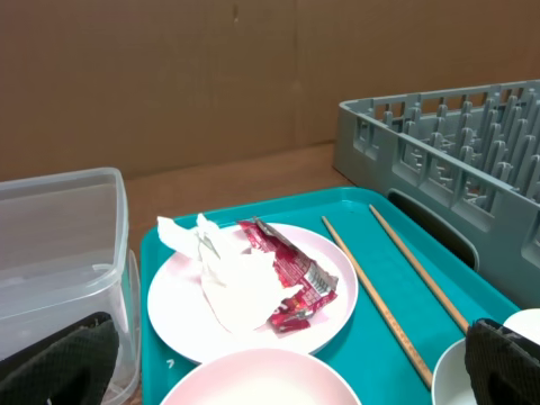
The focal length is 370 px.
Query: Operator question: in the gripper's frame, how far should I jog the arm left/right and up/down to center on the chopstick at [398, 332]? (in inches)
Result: 3.4in to the right and 6.1in down.
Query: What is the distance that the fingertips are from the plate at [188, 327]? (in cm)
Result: 23.6cm.
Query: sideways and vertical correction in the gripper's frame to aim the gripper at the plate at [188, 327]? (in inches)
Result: 3.4in to the left and 6.1in down.
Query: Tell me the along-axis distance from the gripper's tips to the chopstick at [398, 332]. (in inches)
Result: 6.0in.
